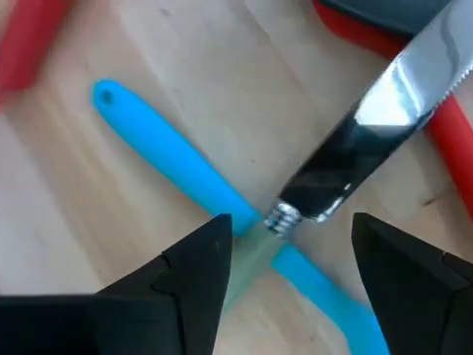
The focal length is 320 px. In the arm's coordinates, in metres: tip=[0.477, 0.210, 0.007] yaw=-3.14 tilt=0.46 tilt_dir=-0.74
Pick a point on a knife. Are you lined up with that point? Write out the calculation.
Knife: pixel (388, 117)
Where the gripper would land: (307, 226)
Error right in the image ~ 0.028 m
Error up in the image ~ 0.037 m
Image right, in the arm's axes = (cos(yaw), sin(yaw)) = (cos(-3.14), sin(-3.14)) = (-1.000, -0.002)
Image up, in the arm's axes = (-sin(yaw), cos(yaw)) = (0.002, -1.000)
Move = error right * image right + error up * image up = 0.028 * (-1.000, -0.002) + 0.037 * (0.002, -1.000) = (-0.028, -0.037) m
Target = tip + move = (0.477, 0.210) + (-0.028, -0.037) = (0.449, 0.173) m
Length of the move = sqrt((-0.028)**2 + (-0.037)**2) = 0.046 m
Lined up (within 0.02 m)? 0.046 >= 0.02, so no
